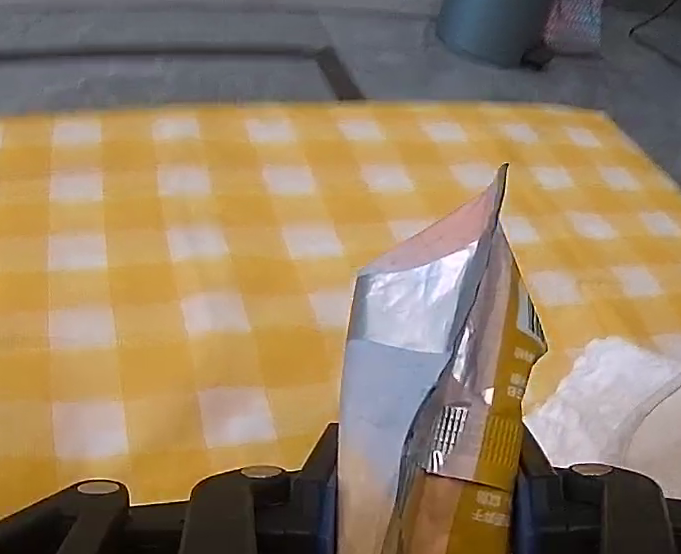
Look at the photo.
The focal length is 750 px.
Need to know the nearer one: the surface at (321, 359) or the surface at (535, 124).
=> the surface at (321, 359)
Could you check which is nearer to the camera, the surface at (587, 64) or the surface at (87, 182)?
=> the surface at (87, 182)
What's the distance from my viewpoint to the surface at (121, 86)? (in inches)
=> 50.4 in
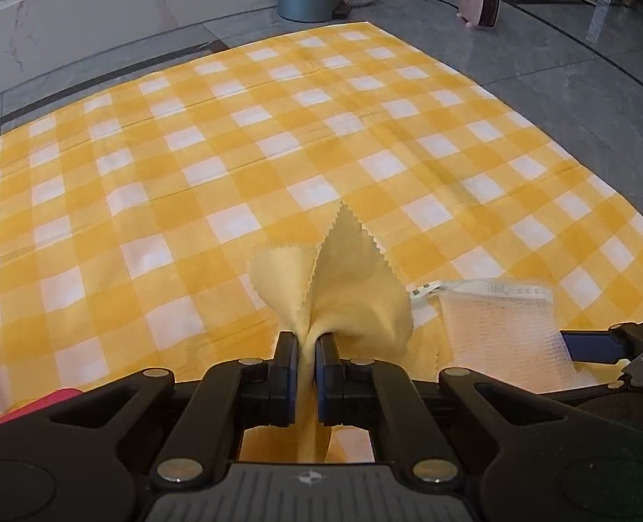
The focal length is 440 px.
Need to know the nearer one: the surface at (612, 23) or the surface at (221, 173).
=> the surface at (221, 173)
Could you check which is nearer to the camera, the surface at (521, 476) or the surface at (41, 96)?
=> the surface at (521, 476)
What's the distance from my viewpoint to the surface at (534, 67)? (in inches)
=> 54.9 in
